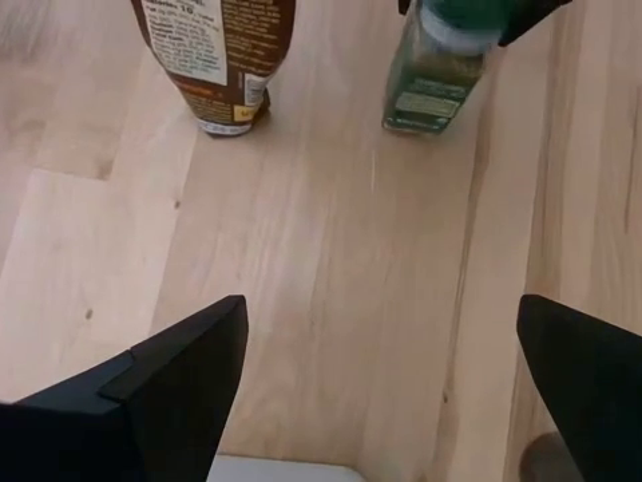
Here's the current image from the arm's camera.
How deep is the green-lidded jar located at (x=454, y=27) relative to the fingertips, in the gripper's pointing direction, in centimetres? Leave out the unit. 12.5
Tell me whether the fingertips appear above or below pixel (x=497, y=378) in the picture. above
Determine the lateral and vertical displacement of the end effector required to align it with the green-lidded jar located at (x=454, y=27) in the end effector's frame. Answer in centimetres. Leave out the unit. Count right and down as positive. +4.2, -8.2
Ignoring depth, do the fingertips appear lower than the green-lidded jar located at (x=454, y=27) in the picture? yes
